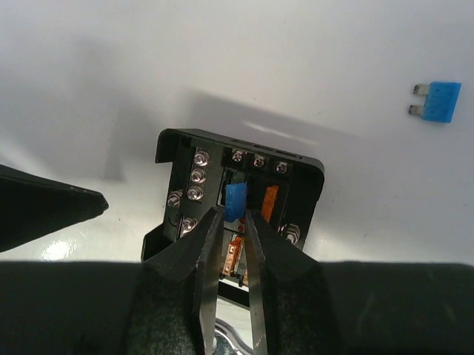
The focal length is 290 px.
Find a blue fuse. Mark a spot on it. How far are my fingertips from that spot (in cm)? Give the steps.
Where the fingertips would meet: at (227, 214), depth ≈ 14.9 cm
Blue fuse: at (441, 95), depth ≈ 13.8 cm
Ahead = object depth - fingertip depth = 13.8 - 14.9 = -1.1 cm
Right of the fingertips ≈ 10.3 cm
Down from the fingertips ≈ -5.8 cm
Distance = sqrt(ahead^2 + right^2 + down^2) = sqrt((-1.1)^2 + 10.3^2 + (-5.8)^2) = 11.9 cm
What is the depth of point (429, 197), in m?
0.150
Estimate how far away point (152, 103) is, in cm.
18.7
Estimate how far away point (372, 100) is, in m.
0.150
